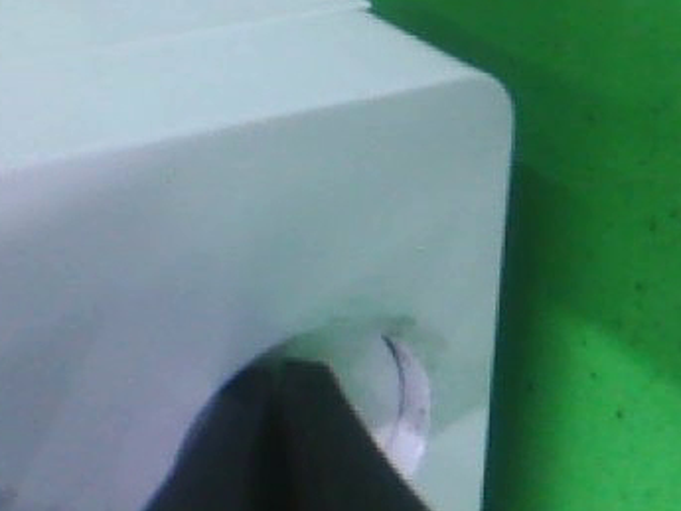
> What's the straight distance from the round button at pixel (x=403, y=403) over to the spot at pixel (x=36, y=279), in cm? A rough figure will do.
5 cm
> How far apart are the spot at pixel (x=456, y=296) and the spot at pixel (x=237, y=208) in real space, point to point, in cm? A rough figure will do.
3 cm
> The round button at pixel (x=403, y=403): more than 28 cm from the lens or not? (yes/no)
no
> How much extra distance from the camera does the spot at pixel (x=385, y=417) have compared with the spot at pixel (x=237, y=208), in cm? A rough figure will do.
2 cm
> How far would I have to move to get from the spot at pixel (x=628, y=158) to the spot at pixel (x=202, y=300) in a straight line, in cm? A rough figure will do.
6 cm
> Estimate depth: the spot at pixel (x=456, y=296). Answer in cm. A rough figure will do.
12 cm
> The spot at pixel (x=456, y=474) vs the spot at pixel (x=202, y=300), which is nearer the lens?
the spot at pixel (x=202, y=300)
